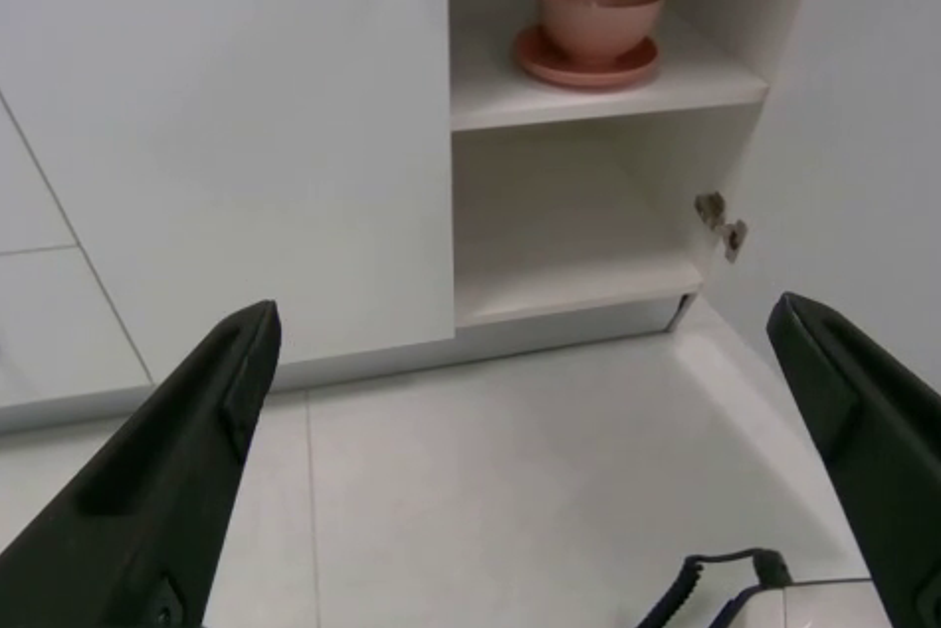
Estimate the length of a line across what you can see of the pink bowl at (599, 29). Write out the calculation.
Physical span ≈ 11.4 cm
Opposite edges: (545, 29), (650, 29)
Span in pixels = 650 - 545 = 105 px
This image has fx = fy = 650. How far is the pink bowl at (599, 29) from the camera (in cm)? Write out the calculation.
Depth = focal length × physical span / span in pixels = 650 × 11.4 / 105 = 70.6 cm
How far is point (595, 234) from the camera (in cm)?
96.1
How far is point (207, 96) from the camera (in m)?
0.565
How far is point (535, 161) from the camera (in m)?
1.075
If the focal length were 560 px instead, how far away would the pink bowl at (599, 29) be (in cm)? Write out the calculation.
Depth = focal length × physical span / span in pixels = 560 × 11.4 / 105 = 60.8 cm
